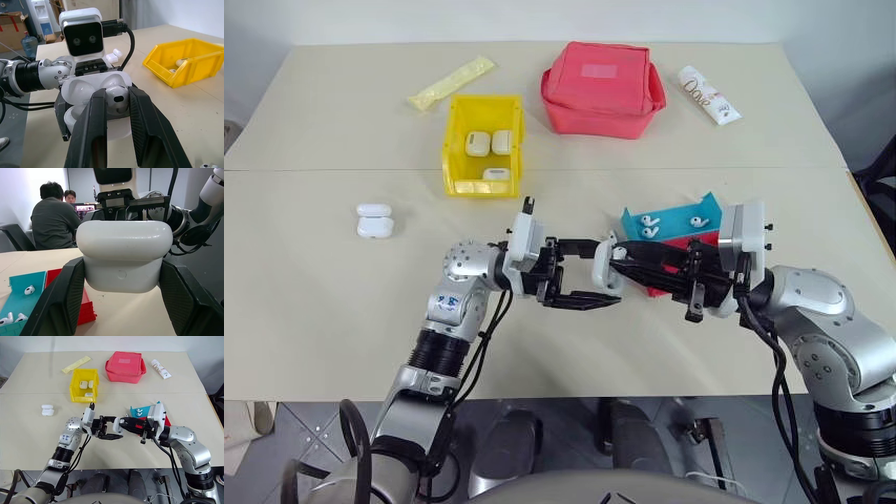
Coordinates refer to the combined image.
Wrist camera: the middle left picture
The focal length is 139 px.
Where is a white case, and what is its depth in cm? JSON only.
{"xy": [123, 255], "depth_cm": 7.7}
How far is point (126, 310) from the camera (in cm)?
32.2
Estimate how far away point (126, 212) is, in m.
0.163
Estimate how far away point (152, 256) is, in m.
0.075
